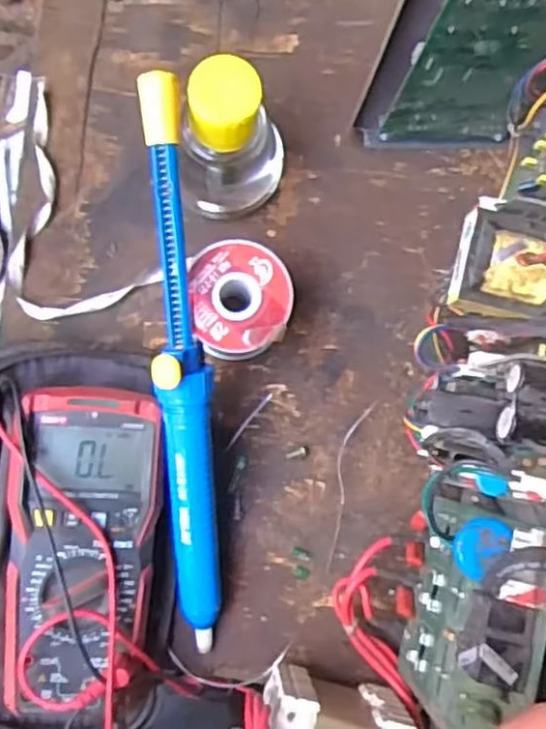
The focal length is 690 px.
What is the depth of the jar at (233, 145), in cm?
41.1
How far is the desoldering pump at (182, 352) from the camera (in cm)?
38.4
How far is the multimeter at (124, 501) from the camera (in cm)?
40.0
